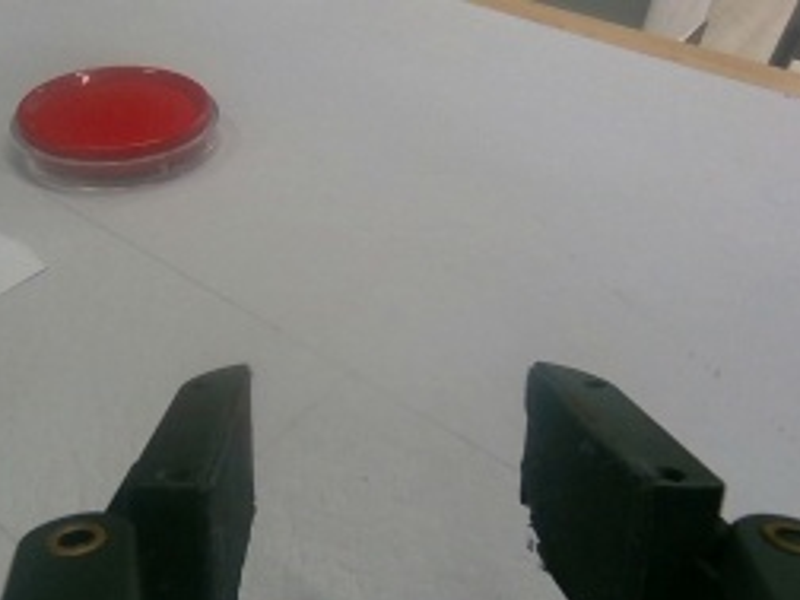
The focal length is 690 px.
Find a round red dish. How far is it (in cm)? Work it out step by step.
Location: (112, 125)
Edge pixels: (14, 125), (214, 125)
Size in the image = 214 - 14 = 200 px
Actual size ~ 7.5 cm
Distance from the camera = focal length * actual size / size in the image = 690 * 7.5 / 200 = 25.9 cm
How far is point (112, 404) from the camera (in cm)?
18.4
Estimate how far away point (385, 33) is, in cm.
37.6
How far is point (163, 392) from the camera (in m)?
0.19
